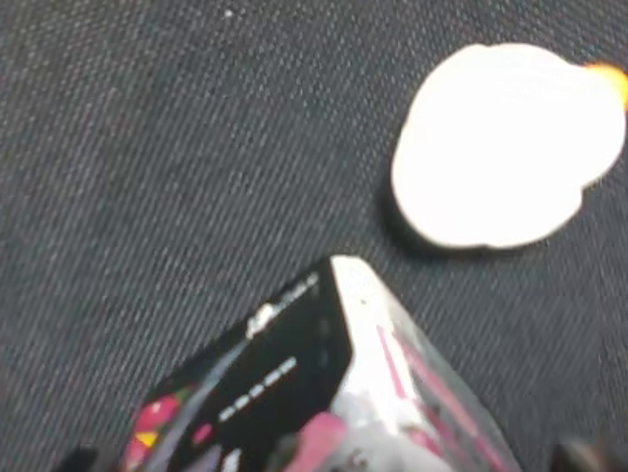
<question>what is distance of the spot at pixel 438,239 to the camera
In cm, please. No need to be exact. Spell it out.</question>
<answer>Twenty-two centimetres</answer>
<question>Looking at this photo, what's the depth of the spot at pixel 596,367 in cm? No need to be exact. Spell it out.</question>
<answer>Twenty-five centimetres</answer>
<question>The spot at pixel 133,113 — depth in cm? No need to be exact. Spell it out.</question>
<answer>Twenty-two centimetres</answer>
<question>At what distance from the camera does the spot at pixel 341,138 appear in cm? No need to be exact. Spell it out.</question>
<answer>Twenty-three centimetres</answer>
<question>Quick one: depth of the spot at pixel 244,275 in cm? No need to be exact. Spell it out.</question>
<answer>Twenty-three centimetres</answer>
